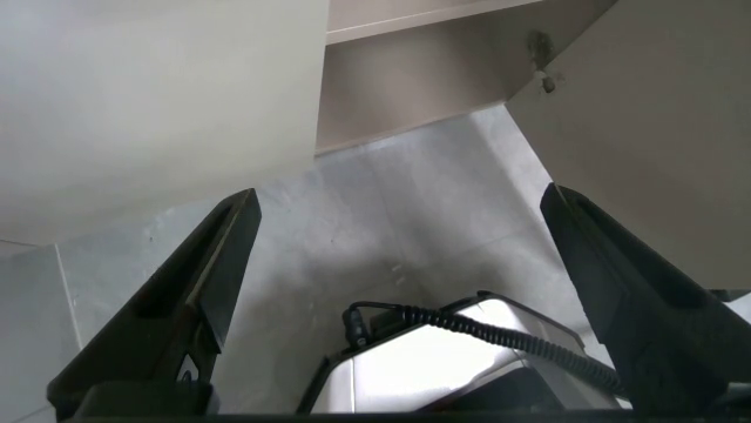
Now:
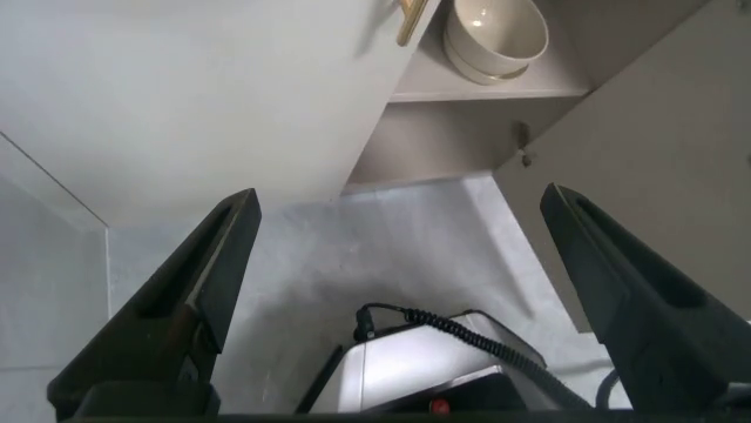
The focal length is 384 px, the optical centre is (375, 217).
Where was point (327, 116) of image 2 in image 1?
[239, 82]
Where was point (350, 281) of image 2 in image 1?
[344, 257]
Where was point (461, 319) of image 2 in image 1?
[473, 308]
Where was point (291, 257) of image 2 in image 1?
[272, 239]
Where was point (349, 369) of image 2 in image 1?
[336, 390]
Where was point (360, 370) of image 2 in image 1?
[351, 390]
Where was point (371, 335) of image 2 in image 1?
[362, 343]
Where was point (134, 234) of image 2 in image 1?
[86, 239]
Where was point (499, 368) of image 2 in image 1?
[524, 362]
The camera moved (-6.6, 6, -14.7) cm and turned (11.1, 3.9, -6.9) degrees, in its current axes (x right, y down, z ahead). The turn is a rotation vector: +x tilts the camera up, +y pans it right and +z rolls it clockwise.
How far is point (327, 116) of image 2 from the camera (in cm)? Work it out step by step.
In image 1: (239, 82)
Lens distortion: small
Without the rotation = (239, 82) rotated by (-11.1, -3.9, 6.9) degrees = (229, 143)
Shift in x = 229 − 327 = -98 px
Pixels from centre = 229 − 375 = -146 px
Depth = (focal length × move right − pixels from centre × move ahead) / shift = (384 × (-6.6) − (-146) × (-14.7)) / (-98) = (-2534.4 − 2146.2) / (-98) = -4680.6 / (-98) = 47.8 cm
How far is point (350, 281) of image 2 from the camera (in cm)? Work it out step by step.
In image 1: (344, 257)
Lens distortion: small
Without the rotation = (344, 257) rotated by (-11.1, -3.9, 6.9) degrees = (306, 329)
Shift in y = 329 − 281 = 48 px
Pixels from centre = 329 − 217 = 112 px
Depth = (focal length × move down − pixels from centre × move ahead) / shift = (384 × 6 − 112 × (-14.7)) / 48 = (2304 − (-1646.4)) / 48 = 3950.4 / 48 = 82.3 cm
